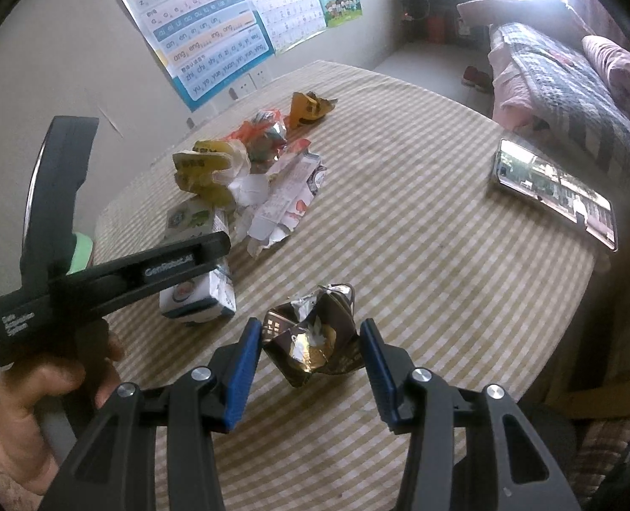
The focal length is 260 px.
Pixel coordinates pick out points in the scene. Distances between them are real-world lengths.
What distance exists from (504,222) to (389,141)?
0.470ft

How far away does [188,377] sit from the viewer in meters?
0.07

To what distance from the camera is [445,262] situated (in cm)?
17.3

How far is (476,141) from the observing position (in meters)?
0.22

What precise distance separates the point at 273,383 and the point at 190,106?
735 millimetres

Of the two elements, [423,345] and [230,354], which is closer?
[230,354]

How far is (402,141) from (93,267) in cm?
27.5

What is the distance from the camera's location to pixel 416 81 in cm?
112.6

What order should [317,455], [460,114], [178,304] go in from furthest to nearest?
[460,114]
[178,304]
[317,455]

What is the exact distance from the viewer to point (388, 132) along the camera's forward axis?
10.09 inches

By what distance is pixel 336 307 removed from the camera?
0.12m

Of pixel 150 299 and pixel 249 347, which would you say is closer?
pixel 249 347

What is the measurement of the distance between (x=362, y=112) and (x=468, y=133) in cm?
13.1

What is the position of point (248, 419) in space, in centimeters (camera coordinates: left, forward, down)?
(4.6, 15.1, 11.5)

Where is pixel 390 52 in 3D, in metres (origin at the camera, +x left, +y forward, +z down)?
(-0.541, 1.370, -1.446)

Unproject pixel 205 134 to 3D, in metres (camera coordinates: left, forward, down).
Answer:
(0.176, 0.365, -0.199)

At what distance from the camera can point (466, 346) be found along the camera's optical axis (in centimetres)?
14.1

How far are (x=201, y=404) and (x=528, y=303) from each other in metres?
0.20

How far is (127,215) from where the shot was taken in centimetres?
31.9

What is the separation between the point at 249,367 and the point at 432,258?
147mm

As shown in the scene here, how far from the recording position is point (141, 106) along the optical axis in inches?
18.33

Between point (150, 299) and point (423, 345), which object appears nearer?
point (423, 345)

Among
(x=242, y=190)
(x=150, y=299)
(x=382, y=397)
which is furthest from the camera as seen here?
(x=150, y=299)
